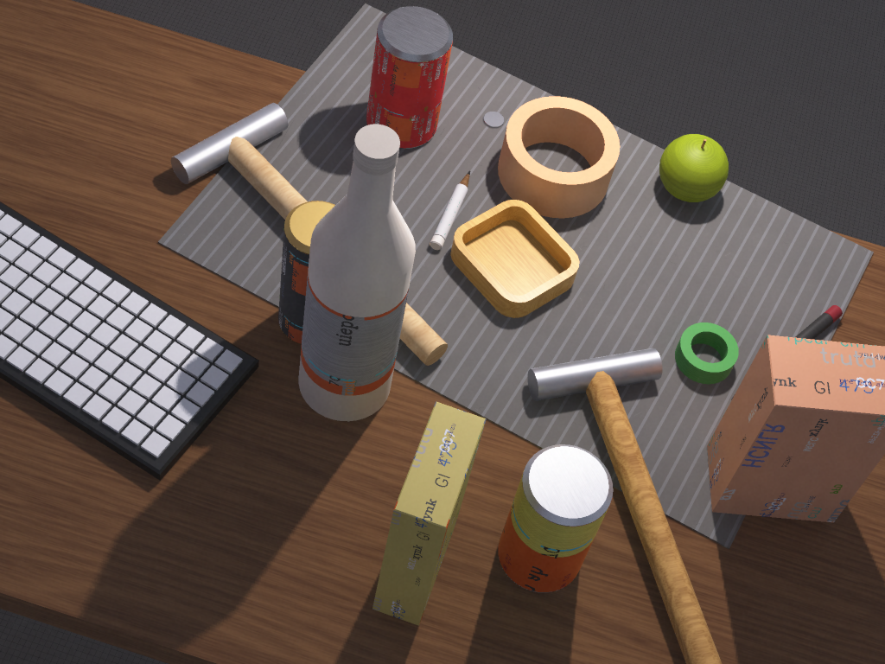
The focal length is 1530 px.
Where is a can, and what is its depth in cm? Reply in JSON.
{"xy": [410, 73], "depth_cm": 131.8}
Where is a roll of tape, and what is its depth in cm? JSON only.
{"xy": [711, 339], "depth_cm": 131.7}
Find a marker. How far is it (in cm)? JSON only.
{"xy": [450, 213], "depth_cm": 135.5}
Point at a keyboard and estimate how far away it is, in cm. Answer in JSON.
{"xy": [108, 349], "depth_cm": 123.3}
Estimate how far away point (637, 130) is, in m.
2.60
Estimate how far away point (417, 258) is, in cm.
133.7
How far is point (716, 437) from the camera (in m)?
1.24
